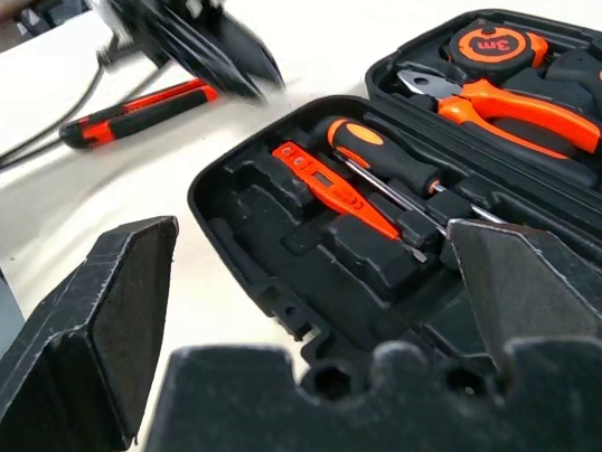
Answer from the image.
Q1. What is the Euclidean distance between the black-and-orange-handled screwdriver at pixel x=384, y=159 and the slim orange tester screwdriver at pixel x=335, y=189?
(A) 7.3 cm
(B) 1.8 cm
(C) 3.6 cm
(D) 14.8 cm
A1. (C)

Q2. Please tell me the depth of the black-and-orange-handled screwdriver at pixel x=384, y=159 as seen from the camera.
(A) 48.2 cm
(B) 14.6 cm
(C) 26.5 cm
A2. (C)

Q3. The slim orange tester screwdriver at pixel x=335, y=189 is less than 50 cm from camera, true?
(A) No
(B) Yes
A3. (B)

